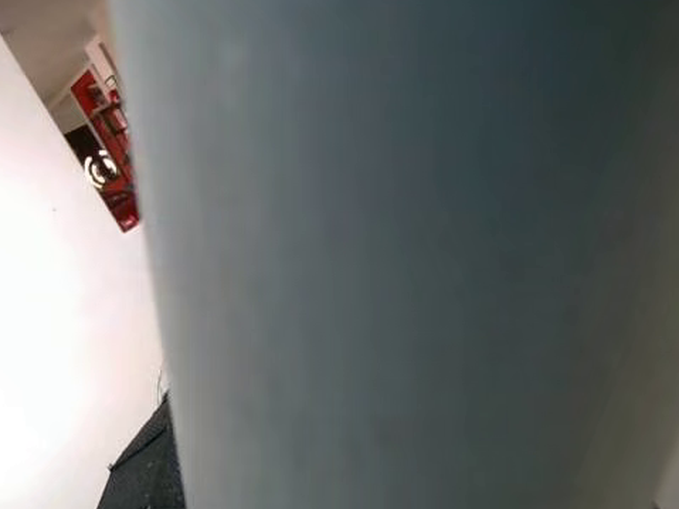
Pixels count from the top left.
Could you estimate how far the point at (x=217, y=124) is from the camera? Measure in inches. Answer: The camera is separated from the point at (x=217, y=124) by 1.8 in.
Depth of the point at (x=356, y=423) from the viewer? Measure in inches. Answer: From the lens, the point at (x=356, y=423) is about 1.9 in away.
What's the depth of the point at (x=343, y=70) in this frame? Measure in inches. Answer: In this image, the depth of the point at (x=343, y=70) is roughly 1.7 in.
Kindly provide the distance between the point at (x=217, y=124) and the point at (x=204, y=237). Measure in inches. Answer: The 3D distance between the point at (x=217, y=124) and the point at (x=204, y=237) comes to 0.4 in.
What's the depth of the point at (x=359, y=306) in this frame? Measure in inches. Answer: By my estimate, the point at (x=359, y=306) is 1.8 in from the camera.
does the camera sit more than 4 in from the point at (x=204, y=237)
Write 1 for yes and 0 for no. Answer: 0
